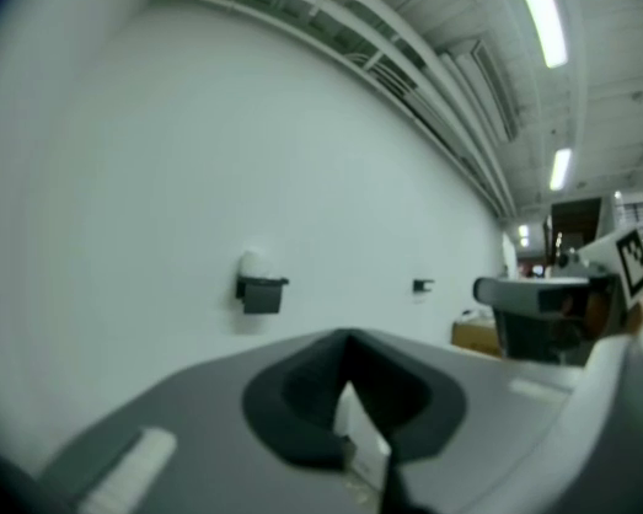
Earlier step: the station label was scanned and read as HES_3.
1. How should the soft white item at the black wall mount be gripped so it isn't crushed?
Gently, with light pressure
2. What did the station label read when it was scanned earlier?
HES_3
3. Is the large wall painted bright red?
No, it isn't
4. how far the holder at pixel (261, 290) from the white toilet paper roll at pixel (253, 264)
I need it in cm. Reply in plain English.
I'd say 12 cm.
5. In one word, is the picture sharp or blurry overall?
Blurry
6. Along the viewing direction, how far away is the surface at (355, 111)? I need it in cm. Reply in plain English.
I'd estimate 96 cm.
